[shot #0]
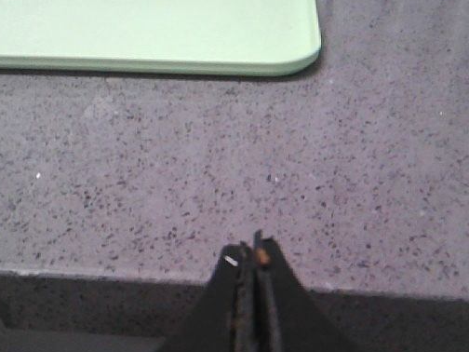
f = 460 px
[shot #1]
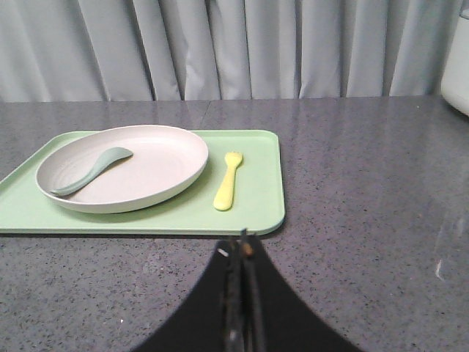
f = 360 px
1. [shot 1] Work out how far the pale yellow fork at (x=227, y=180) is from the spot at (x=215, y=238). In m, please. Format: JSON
{"value_m": 0.109}
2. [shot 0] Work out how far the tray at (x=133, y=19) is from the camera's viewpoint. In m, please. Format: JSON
{"value_m": 0.373}
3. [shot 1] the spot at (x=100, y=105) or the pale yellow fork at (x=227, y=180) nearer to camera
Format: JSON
{"value": "pale yellow fork at (x=227, y=180)"}
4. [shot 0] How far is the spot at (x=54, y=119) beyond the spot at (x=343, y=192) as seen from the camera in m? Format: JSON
{"value_m": 0.054}
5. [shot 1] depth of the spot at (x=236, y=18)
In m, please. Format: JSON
{"value_m": 0.712}
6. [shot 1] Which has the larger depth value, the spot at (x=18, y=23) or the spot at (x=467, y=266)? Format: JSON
{"value": "spot at (x=18, y=23)"}
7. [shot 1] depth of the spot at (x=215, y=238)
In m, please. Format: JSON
{"value_m": 0.386}
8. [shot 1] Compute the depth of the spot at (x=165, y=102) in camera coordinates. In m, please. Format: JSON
{"value_m": 0.792}
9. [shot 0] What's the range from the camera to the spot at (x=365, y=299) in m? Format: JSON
{"value_m": 0.168}
